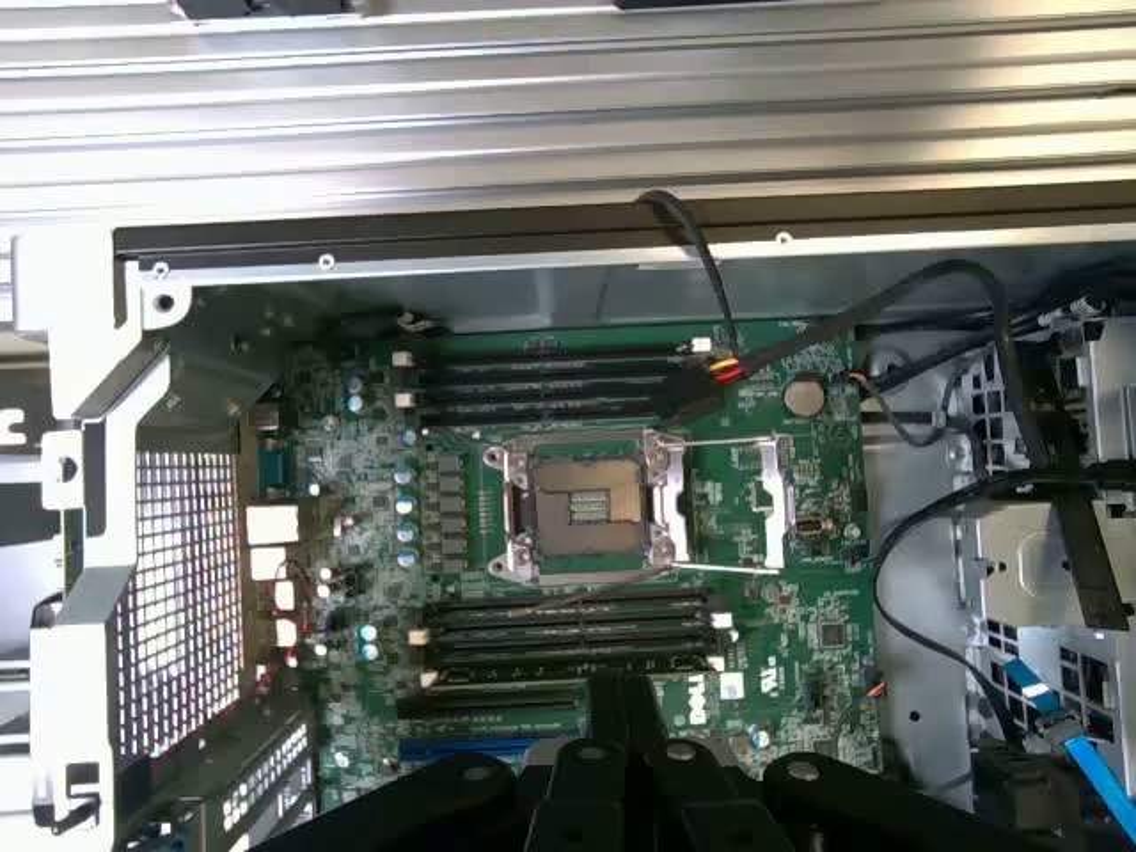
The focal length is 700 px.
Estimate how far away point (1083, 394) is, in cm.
28.1
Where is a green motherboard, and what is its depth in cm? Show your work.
Location: (487, 478)
Edge pixels: (303, 574), (864, 535)
Size in pixels = √((864 - 303)² + (574 - 535)²) = 562 px
Physical size ≈ 28.4 cm
Distance = focal length × physical size / size in pixels = 700 × 28.4 / 562 = 35.4 cm
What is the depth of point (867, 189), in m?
0.38
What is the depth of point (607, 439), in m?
0.35
